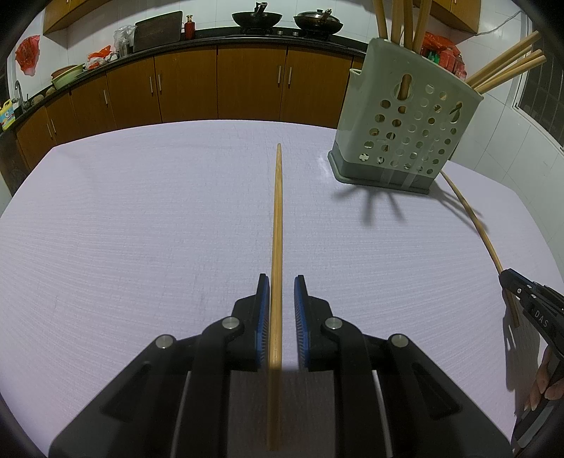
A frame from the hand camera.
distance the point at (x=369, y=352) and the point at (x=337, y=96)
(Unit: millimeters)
Somewhere around 1402 millimeters.

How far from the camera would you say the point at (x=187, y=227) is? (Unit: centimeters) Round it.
16 centimeters.

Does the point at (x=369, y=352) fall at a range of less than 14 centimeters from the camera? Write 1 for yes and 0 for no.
1

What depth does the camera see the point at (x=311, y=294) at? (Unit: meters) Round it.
Maybe 0.13 meters.

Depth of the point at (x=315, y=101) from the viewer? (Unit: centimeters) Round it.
Estimated at 115 centimeters.

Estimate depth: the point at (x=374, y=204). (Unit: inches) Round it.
8 inches, roughly.

